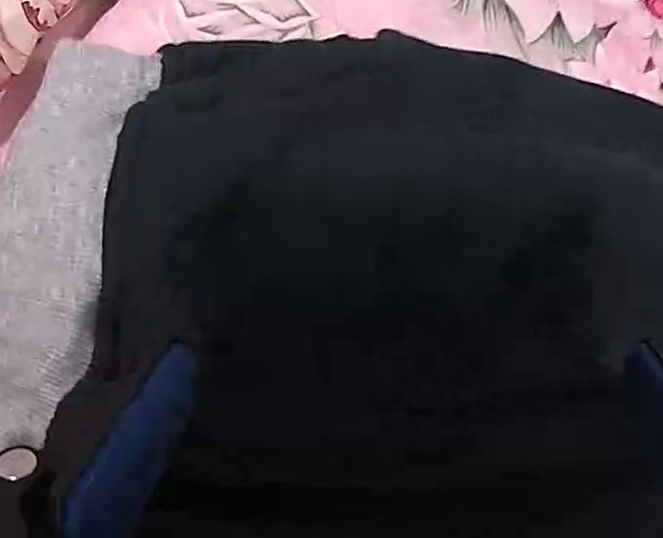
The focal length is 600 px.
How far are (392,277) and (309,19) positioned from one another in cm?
11.4

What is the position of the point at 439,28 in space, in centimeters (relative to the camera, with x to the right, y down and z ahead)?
(3.9, -8.7, 20.5)

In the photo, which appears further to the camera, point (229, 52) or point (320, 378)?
point (229, 52)

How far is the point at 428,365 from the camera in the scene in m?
0.139

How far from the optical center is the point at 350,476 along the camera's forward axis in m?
0.131

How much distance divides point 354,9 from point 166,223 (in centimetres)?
11.6

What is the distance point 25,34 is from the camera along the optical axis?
174 mm

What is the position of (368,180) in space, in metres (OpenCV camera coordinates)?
(0.009, -0.022, 0.146)

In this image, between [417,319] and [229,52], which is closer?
[417,319]

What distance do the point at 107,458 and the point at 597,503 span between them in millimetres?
106

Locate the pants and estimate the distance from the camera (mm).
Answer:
[503, 224], 143 mm

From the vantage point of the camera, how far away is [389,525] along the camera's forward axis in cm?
12.7

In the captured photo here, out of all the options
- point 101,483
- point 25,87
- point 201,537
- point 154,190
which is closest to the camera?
point 101,483

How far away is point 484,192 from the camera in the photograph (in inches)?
5.66

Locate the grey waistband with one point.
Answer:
(54, 243)

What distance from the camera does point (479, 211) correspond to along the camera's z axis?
0.143 metres

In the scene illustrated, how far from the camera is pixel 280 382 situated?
138 mm

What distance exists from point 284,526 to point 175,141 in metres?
0.099

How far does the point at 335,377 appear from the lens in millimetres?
138
